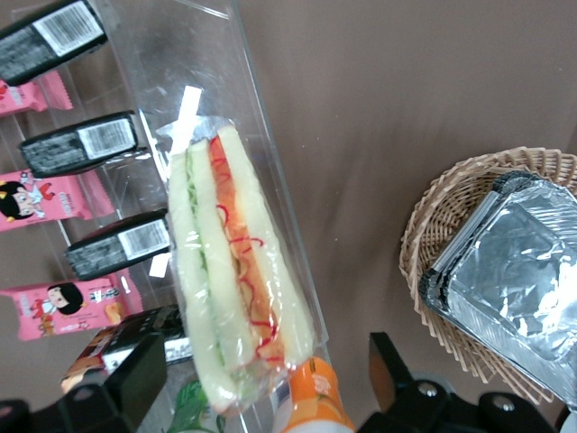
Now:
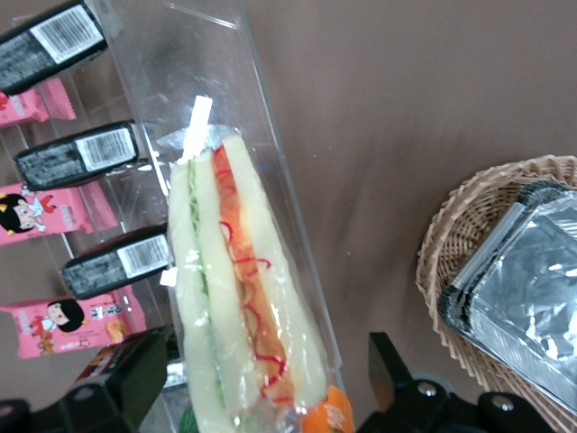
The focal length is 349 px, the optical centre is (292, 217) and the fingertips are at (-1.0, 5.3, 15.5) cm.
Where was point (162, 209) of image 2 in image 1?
[159, 196]
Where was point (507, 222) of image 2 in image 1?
[482, 209]
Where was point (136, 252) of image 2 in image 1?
[136, 235]
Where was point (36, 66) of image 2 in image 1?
[39, 58]
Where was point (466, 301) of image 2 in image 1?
[444, 283]
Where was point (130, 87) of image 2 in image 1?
[129, 80]
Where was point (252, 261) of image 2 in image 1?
[246, 240]
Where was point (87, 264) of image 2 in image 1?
[90, 247]
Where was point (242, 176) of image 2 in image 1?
[236, 164]
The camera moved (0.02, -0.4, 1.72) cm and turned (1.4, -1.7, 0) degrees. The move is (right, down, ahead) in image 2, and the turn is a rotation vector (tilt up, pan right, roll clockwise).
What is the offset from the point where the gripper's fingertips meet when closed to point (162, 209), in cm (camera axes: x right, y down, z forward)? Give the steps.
In image 1: (159, 196)
Lens distortion: small
With the camera's turn undone = (159, 196) rotated by (-1.4, 1.7, 0) degrees = (171, 205)
Disparity in x = 171 - 162 = 9 px, too small to triangulate
Depth by eye ≈ 34.9 cm
Right of the camera = (x - centre x) × depth / focal length = (162 - 292) × 34.9 / 349 = -13.0 cm
Down from the camera = (y - centre y) × depth / focal length = (209 - 217) × 34.9 / 349 = -0.8 cm
Offset = (right, down, depth) - fingertips = (-13.0, -0.8, 34.9) - (-1.0, 5.3, 15.5) = (-12.0, -6.1, 19.4) cm
Between the fingers? no
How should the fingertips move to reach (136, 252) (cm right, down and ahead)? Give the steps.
In image 1: (136, 235)
Lens distortion: small
With the camera's turn undone = (136, 235) rotated by (-1.4, 1.7, 0) degrees = (148, 243)
Disparity in x = 148 - 136 = 12 px
Pixels from centre = 148 - 292 = -144 px
Depth = (focal length × move right - pixels from centre × move ahead) / disparity = (349 × 0.02 - (-144) × 1.72) / 12 = (6.98 - (-247.68)) / 12 = 254.66 / 12 = 21.2 cm
Right of the camera = (x - centre x) × depth / focal length = (136 - 292) × 21.2 / 349 = -9.5 cm
Down from the camera = (y - centre y) × depth / focal length = (252 - 217) × 21.2 / 349 = 2.1 cm
Offset = (right, down, depth) - fingertips = (-9.5, 2.1, 21.2) - (-1.0, 5.3, 15.5) = (-8.5, -3.2, 5.7) cm
Between the fingers? no
